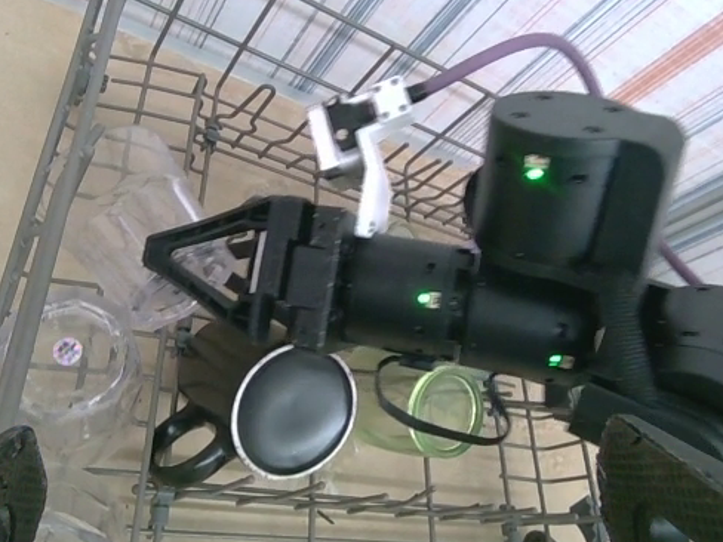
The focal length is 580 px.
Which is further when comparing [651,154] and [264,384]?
[264,384]

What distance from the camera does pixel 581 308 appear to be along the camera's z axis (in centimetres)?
25.0

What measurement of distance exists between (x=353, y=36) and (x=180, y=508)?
48.6 cm

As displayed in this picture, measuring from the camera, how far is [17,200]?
0.406 metres

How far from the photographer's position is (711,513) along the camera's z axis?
0.074 m

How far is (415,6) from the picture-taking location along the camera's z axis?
0.589m

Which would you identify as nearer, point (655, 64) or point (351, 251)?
point (351, 251)

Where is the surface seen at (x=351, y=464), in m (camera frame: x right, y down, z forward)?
(-0.009, 0.159, 0.481)

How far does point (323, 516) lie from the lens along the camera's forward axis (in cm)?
44.8

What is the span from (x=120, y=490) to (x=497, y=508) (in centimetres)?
34.5

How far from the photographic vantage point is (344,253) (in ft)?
0.856

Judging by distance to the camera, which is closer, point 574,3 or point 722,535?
point 722,535

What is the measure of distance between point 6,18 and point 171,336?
31.6cm

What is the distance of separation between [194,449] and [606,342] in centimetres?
29.7

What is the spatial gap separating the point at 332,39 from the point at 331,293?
0.453 meters

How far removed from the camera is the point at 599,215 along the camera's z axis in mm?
218

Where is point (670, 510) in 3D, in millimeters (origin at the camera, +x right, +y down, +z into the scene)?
(42, 32, 82)

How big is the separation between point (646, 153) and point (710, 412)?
96 mm

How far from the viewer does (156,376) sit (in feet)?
1.300

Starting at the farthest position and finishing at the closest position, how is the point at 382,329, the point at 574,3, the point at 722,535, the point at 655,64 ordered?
the point at 655,64 → the point at 574,3 → the point at 382,329 → the point at 722,535

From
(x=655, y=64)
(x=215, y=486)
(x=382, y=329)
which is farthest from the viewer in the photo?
(x=655, y=64)

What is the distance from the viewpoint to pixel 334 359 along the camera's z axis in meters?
0.353

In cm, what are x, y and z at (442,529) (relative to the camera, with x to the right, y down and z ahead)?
(6.8, 22.1, 50.9)
